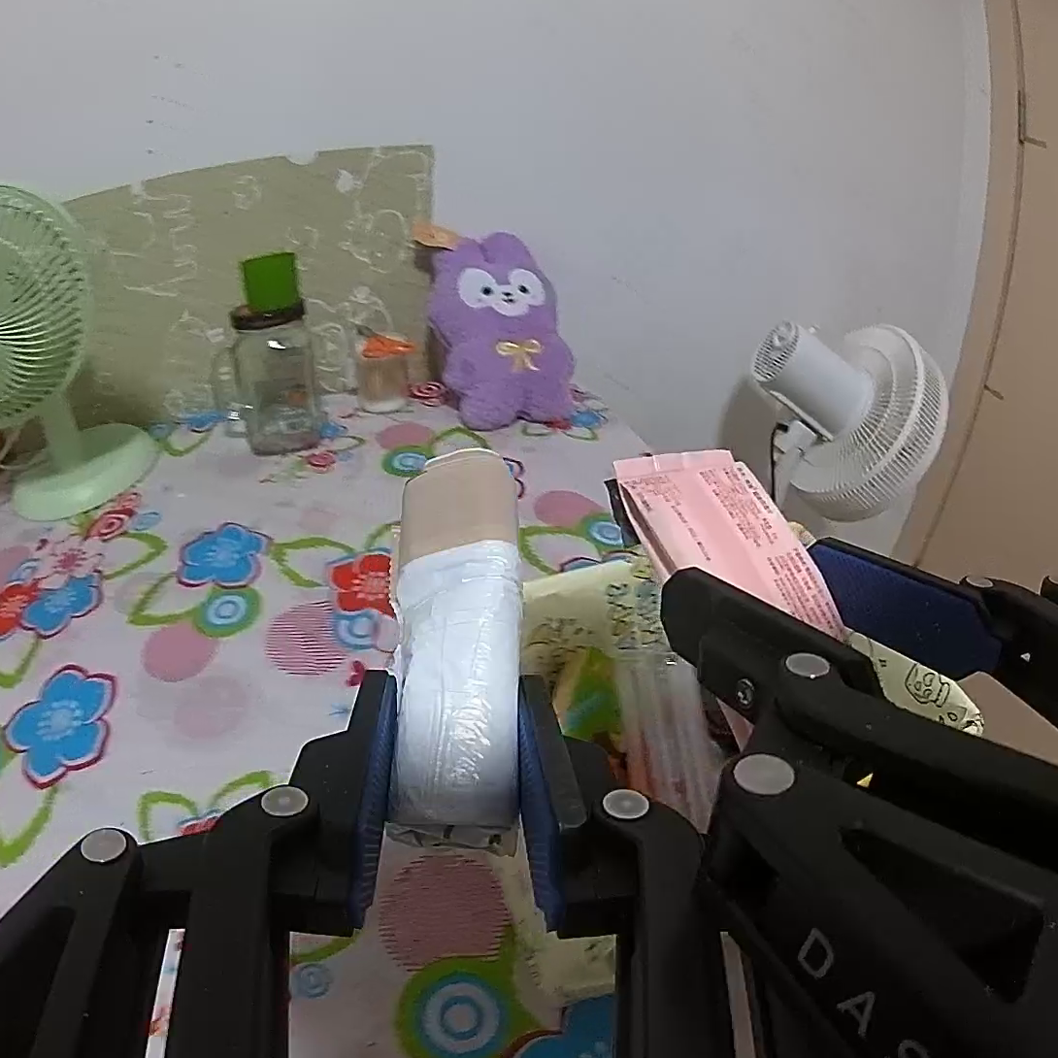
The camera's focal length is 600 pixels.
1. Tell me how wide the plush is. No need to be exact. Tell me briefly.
In reality, the plush is 0.12 m wide.
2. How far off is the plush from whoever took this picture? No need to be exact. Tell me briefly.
The z-distance from the camera to the plush is 0.56 m.
